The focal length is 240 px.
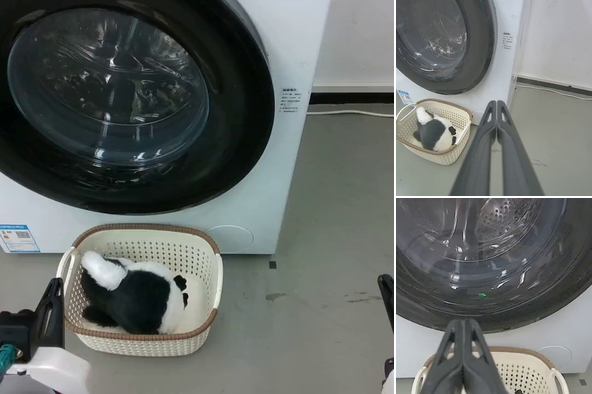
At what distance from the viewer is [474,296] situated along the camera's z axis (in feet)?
1.516

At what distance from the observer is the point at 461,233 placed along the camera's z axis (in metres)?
0.461

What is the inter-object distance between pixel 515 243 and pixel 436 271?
16.6 centimetres

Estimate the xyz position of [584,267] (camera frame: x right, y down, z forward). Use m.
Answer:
(0.152, -0.047, 0.426)

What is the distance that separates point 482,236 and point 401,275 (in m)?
0.169

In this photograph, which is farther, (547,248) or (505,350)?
(505,350)

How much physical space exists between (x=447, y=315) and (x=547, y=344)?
26.9 centimetres

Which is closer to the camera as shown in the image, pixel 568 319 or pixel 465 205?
pixel 465 205

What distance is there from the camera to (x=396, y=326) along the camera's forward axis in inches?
20.66

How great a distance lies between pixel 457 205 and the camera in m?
0.433

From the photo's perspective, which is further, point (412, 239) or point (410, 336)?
point (410, 336)

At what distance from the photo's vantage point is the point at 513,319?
1.546ft

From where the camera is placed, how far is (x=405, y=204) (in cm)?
41.6

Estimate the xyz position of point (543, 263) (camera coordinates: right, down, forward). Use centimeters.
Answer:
(8.7, -5.7, 44.4)

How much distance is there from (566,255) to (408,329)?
0.366 m

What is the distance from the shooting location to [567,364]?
645 mm

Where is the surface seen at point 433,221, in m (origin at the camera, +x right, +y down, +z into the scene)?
(-0.113, -0.137, 0.444)

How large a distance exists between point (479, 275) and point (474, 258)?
0.036m

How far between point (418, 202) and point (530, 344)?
39.6 centimetres

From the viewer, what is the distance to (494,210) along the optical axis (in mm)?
442

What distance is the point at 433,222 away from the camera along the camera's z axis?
0.444 meters
